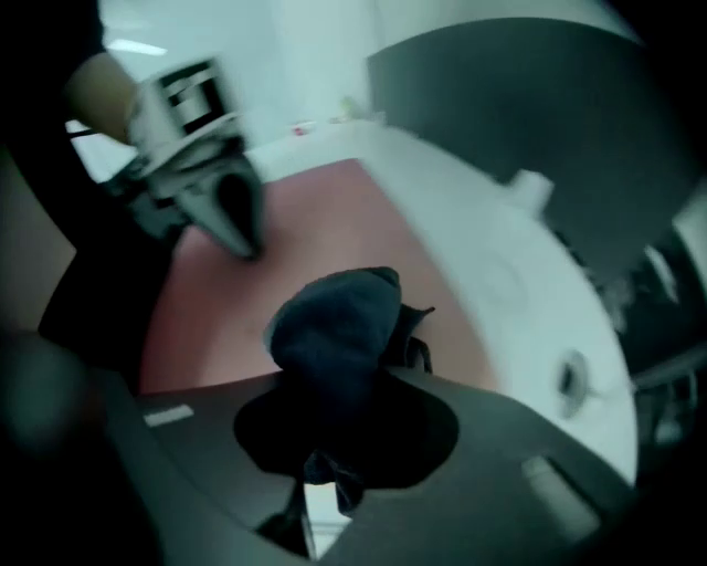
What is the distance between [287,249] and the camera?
172 mm

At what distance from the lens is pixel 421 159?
232 millimetres

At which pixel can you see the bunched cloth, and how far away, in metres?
(326, 321), 0.096 metres

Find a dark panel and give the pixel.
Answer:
(530, 101)

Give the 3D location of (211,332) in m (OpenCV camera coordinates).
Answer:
(-0.145, 0.053, 0.136)

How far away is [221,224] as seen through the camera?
5.18 inches

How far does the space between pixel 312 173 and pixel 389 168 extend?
132mm

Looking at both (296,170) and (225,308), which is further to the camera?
(296,170)

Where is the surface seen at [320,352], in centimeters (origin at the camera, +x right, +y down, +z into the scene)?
(-1.8, 4.0, 8.8)

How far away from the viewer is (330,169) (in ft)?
0.82

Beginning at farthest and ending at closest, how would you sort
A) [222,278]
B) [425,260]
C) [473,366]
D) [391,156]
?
[391,156] > [222,278] > [425,260] > [473,366]

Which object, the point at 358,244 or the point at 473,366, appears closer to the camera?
the point at 473,366

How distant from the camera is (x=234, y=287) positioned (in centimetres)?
15.9

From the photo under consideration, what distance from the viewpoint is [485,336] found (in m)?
0.10

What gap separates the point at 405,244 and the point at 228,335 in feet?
0.62

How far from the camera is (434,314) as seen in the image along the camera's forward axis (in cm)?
11.6

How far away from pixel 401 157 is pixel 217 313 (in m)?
0.35

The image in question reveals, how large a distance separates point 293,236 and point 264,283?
63 mm

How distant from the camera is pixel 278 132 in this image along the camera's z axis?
525mm
